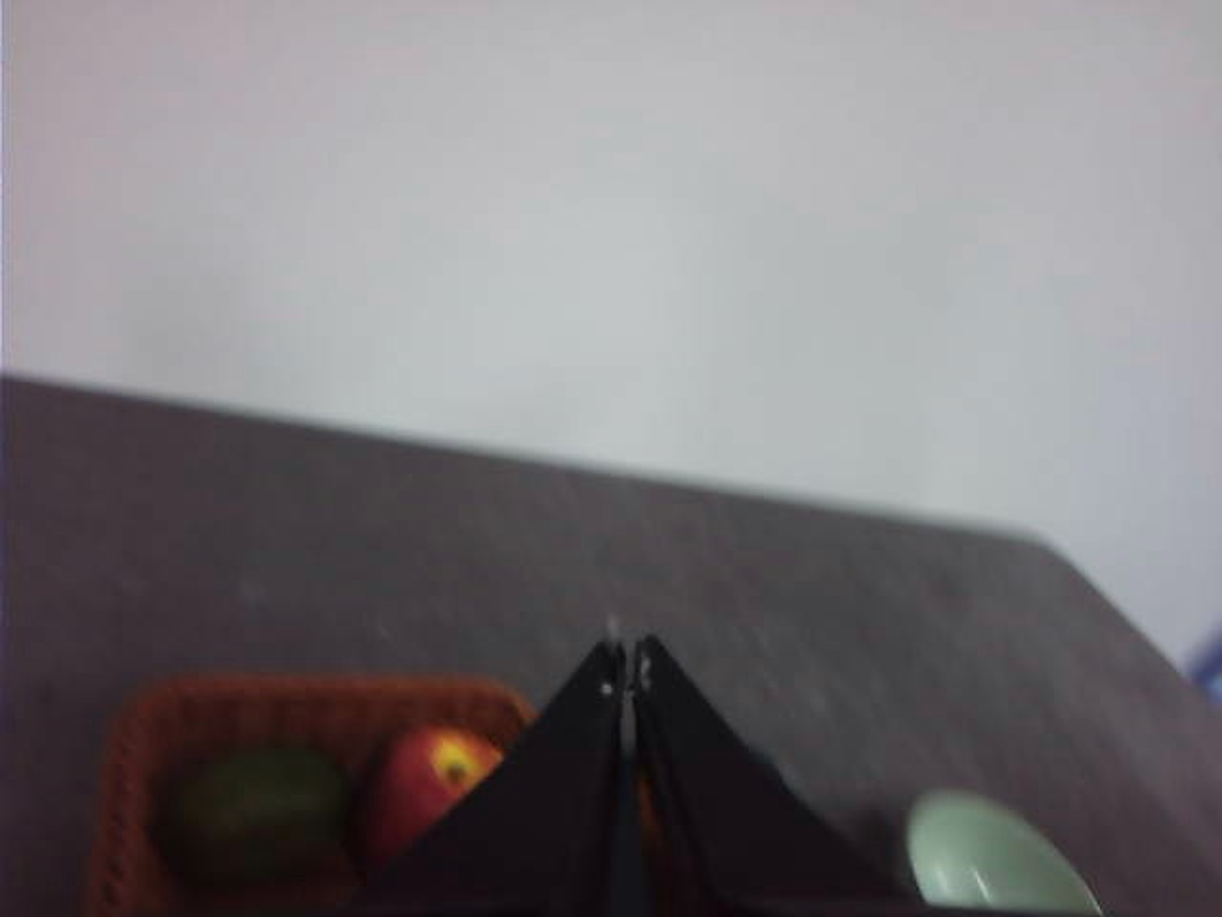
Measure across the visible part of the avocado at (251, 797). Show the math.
Real size ≈ 5.3 cm
Edge pixels: (245, 750), (263, 877)
Size in pixels = √((263 - 245)² + (877 - 750)²) = 128 px
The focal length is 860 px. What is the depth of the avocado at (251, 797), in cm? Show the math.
Distance from the camera = focal length × real size / size in pixels = 860 × 5.3 / 128 = 35.6 cm
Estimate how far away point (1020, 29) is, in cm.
74.0
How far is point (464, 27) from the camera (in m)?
0.603
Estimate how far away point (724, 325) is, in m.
0.805
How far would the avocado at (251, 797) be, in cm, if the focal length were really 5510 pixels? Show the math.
Distance from the camera = focal length × real size / size in pixels = 5510 × 5.3 / 128 = 228.1 cm
